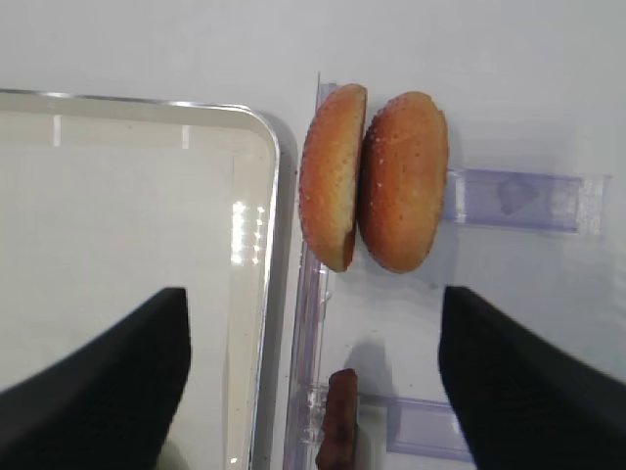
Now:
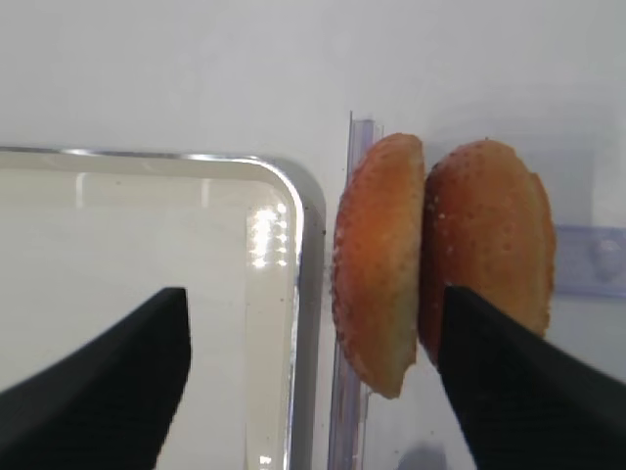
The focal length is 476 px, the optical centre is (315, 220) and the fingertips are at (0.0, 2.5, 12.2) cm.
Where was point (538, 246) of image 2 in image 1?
[439, 154]
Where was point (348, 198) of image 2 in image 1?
[312, 125]
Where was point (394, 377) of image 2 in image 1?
[338, 241]
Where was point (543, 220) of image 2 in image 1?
[442, 139]
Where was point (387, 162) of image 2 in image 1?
[340, 98]
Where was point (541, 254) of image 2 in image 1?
[441, 159]
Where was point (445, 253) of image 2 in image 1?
[378, 164]
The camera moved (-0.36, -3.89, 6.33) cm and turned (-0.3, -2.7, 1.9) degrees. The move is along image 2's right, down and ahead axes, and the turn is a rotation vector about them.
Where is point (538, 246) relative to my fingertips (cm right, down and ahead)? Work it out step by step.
Same point in image 1: (439, 154)
Lens distortion: small
With the camera's turn undone = (439, 154) rotated by (0.3, 2.7, -1.9) degrees = (461, 146)
Shift in y = 146 − 246 = -100 px
Pixels from centre = 146 − 220 = -74 px
Depth = (focal length × move down − pixels from centre × move ahead) ÷ shift = (476 × (-3.89) − (-74) × 6.33) ÷ (-100) = (-1851.64 − (-468.42)) ÷ (-100) = -1383.22 ÷ (-100) = 13.8 cm
Right of the camera = (x − centre x) × depth ÷ focal length = (538 − 315) × 13.8 ÷ 476 = 6.5 cm
Down from the camera = (y − centre y) × depth ÷ focal length = (246 − 220) × 13.8 ÷ 476 = 0.8 cm
Offset = (right, down, depth) − fingertips = (6.5, 0.8, 13.8) − (0.0, 2.5, 12.2) = (6.5, -1.7, 1.6) cm
Would closing now pinch that exact spot? no
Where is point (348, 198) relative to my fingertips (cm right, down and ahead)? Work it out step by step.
Same point in image 1: (312, 125)
Lens distortion: small
With the camera's turn undone = (312, 125) rotated by (0.3, 2.7, -1.9) degrees = (331, 122)
Shift in y = 122 − 198 = -76 px
Pixels from centre = 122 − 220 = -98 px
Depth = (focal length × move down − pixels from centre × move ahead) ÷ shift = (476 × (-3.89) − (-98) × 6.33) ÷ (-76) = (-1851.64 − (-620.34)) ÷ (-76) = -1231.3 ÷ (-76) = 16.2 cm
Right of the camera = (x − centre x) × depth ÷ focal length = (348 − 315) × 16.2 ÷ 476 = 1.1 cm
Down from the camera = (y − centre y) × depth ÷ focal length = (198 − 220) × 16.2 ÷ 476 = -0.7 cm
Offset = (right, down, depth) − fingertips = (1.1, -0.7, 16.2) − (0.0, 2.5, 12.2) = (1.1, -3.2, 4.0) cm
Would closing now pinch that exact spot? no
